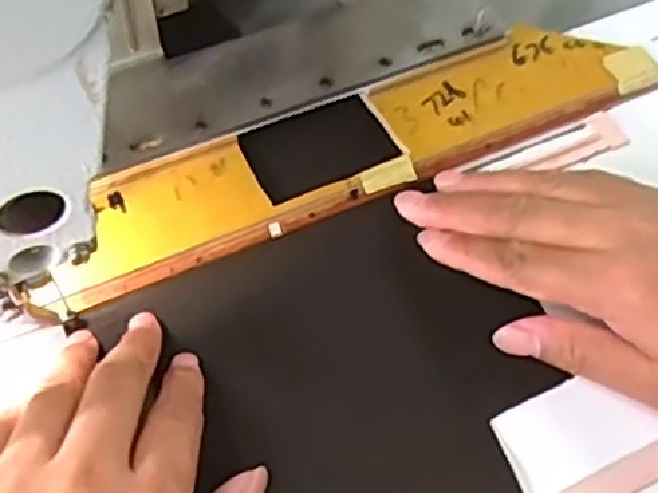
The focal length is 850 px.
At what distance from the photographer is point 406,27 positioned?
1.337 ft

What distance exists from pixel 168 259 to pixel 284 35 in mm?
133

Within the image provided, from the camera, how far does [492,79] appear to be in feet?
1.31

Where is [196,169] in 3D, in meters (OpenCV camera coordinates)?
(-0.057, -0.033, 0.366)

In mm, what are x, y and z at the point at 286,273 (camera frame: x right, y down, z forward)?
(-17, 11, 346)

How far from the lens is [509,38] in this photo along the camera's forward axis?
1.347 ft

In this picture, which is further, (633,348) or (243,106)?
(243,106)

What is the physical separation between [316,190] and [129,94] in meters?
0.10

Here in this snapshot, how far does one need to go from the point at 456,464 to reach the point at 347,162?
14.2cm

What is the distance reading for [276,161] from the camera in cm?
37.2

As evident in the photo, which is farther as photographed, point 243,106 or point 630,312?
point 243,106

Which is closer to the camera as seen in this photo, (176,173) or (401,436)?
(401,436)

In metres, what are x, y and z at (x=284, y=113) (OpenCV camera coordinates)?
(-0.020, -0.059, 0.377)

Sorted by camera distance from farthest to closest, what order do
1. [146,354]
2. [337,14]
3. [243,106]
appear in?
[337,14], [243,106], [146,354]

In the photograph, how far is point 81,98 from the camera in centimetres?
20.4

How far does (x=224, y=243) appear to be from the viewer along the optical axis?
0.35m

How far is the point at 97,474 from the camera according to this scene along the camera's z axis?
24.2cm

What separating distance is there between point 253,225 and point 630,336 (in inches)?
6.10

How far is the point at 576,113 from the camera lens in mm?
393

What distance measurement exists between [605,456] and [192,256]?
0.18m

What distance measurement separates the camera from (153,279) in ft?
1.12

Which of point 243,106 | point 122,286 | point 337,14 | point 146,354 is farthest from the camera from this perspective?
point 337,14

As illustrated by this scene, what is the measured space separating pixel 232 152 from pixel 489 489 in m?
0.18
